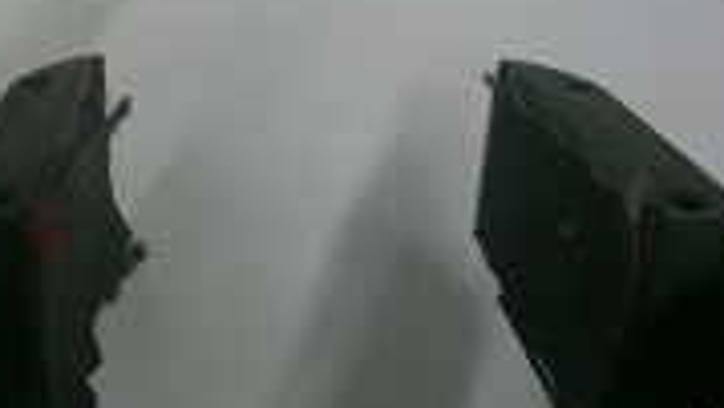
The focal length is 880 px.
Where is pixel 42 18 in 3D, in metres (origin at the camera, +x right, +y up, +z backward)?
(-0.047, 0.027, -0.123)

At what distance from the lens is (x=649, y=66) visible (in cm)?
13.8

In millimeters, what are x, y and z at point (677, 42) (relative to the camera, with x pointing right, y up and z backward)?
(47, 25, -140)

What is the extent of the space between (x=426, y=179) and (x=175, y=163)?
34 millimetres

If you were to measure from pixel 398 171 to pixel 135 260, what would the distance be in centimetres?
3.8

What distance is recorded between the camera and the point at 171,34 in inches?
4.94

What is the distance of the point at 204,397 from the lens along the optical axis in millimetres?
108

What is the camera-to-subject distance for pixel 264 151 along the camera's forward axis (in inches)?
4.78

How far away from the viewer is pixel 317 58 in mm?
128

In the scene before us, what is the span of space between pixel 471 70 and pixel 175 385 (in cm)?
6.2

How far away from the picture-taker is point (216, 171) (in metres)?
0.12

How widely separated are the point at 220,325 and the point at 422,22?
0.181 ft

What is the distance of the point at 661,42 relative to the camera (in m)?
0.14

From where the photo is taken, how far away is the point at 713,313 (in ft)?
0.26

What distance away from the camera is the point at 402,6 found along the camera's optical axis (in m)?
0.13

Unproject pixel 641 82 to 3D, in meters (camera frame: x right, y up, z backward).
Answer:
(0.040, 0.018, -0.136)

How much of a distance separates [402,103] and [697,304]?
0.06 metres
